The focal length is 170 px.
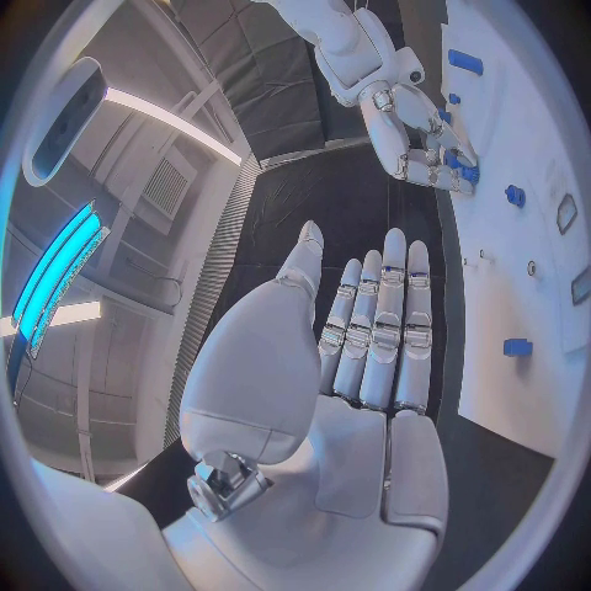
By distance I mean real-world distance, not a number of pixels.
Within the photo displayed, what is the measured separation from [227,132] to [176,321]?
219.0cm

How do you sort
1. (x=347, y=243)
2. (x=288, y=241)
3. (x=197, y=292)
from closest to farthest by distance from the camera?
(x=347, y=243) → (x=288, y=241) → (x=197, y=292)

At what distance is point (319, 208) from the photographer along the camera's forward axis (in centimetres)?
92.7

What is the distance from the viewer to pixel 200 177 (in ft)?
6.148

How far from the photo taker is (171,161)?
1481mm

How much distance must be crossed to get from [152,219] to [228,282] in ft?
4.615

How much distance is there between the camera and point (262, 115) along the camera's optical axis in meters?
0.925

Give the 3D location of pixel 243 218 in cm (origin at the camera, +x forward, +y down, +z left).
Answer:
(135.9, -55.1, 48.3)

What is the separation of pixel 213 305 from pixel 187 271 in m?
0.715

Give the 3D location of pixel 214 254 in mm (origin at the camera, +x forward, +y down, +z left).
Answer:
(1440, -324, 783)

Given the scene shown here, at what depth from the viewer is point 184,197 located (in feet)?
5.772

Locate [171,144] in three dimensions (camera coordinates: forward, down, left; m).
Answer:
(1.348, -1.462, 1.515)

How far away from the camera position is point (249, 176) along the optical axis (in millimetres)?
1546

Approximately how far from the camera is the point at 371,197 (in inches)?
30.49

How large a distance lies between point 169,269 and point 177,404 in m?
1.273

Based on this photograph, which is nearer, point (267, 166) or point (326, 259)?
point (326, 259)

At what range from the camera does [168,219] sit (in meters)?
1.637

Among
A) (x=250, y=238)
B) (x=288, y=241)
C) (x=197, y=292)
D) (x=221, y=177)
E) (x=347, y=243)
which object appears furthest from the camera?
(x=221, y=177)

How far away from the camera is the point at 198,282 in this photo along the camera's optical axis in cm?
146.5

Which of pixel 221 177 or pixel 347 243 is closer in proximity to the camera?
pixel 347 243

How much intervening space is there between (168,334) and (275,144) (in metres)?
1.843

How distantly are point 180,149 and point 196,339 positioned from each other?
1941mm

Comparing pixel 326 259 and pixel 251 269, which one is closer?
pixel 326 259
